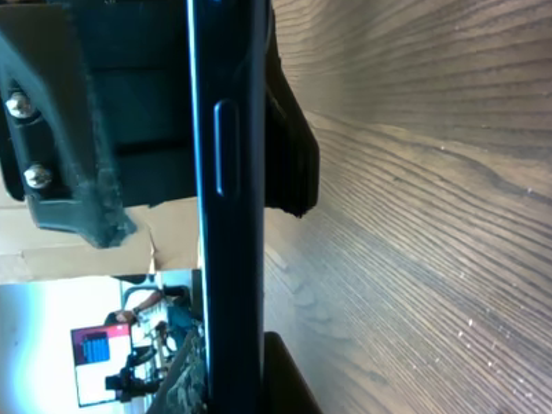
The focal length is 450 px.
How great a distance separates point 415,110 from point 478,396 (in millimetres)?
146

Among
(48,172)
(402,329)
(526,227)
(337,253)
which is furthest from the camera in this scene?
(337,253)

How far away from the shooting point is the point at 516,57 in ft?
0.603

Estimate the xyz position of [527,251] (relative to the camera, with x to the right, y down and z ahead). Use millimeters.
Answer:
(103, 18, 188)

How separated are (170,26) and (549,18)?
14.1 centimetres

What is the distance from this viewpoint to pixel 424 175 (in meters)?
0.242

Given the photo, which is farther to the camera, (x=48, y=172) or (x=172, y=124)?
(x=172, y=124)

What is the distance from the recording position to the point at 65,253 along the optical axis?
2.652 feet

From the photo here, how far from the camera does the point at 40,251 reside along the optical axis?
78.9cm

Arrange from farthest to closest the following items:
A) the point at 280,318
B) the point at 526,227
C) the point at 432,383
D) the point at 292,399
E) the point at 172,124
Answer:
1. the point at 280,318
2. the point at 432,383
3. the point at 526,227
4. the point at 172,124
5. the point at 292,399

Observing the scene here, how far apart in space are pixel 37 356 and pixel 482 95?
354.6 cm

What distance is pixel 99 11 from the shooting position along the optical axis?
12.1 cm

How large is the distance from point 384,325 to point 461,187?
11.2cm

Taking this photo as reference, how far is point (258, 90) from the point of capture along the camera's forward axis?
54 mm

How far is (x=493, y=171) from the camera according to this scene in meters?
0.201

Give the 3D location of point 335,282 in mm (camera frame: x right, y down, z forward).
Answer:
(45, 58, 350)

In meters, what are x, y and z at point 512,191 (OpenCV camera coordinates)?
(0.099, -0.007, 0.192)

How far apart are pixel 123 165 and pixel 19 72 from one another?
4.8 cm

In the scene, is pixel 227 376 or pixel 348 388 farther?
pixel 348 388

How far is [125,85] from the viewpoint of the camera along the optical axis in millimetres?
131

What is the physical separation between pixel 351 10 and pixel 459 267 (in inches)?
7.08

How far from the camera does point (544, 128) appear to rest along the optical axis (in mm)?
176

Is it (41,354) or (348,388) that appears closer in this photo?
(348,388)
